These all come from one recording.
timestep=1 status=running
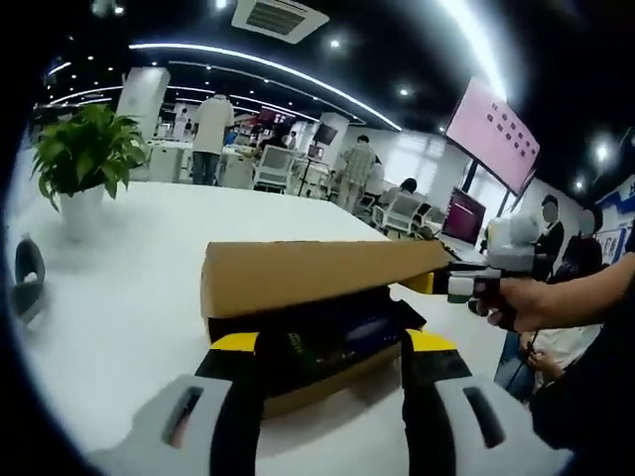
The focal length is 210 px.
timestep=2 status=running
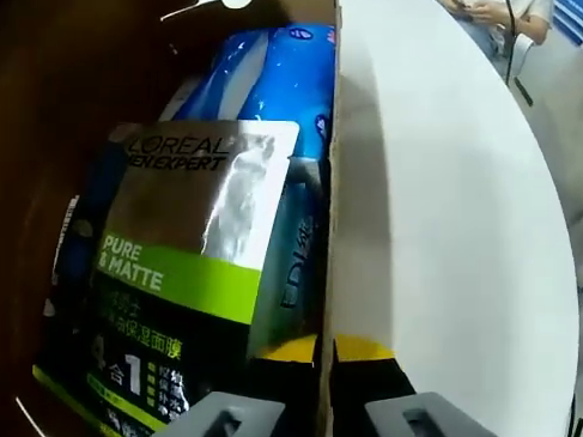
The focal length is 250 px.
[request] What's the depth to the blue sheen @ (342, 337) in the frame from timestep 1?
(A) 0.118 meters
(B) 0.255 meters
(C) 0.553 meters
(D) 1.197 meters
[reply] (B) 0.255 meters
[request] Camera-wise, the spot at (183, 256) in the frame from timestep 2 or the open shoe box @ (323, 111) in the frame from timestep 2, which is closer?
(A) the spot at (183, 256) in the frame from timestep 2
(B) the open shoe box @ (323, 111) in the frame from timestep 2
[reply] (A) the spot at (183, 256) in the frame from timestep 2
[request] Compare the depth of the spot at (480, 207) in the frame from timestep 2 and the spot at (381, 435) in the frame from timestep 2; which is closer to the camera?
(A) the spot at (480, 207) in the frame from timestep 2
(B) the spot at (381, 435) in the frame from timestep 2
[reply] (B) the spot at (381, 435) in the frame from timestep 2
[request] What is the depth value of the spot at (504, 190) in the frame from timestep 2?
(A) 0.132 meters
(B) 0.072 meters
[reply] (A) 0.132 meters
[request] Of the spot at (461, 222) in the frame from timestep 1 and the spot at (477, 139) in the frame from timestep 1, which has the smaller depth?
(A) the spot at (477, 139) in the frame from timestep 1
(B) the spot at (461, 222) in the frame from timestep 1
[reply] (A) the spot at (477, 139) in the frame from timestep 1
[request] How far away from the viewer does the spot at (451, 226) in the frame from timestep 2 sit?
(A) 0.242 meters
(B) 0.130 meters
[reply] (B) 0.130 meters
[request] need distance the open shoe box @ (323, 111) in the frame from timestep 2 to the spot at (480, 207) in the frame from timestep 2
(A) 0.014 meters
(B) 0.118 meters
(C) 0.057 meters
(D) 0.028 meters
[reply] (B) 0.118 meters
